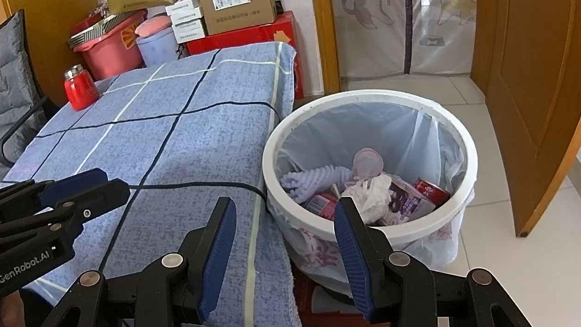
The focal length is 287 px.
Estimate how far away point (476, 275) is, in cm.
6.3
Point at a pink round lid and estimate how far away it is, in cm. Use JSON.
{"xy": [367, 164], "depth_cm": 40.7}
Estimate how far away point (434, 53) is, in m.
1.331
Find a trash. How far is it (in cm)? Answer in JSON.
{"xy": [366, 193], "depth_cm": 28.8}
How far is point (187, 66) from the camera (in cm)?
63.0
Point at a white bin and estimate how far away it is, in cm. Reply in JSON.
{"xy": [416, 230], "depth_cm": 20.6}
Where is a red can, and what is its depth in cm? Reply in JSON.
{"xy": [431, 191], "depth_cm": 29.4}
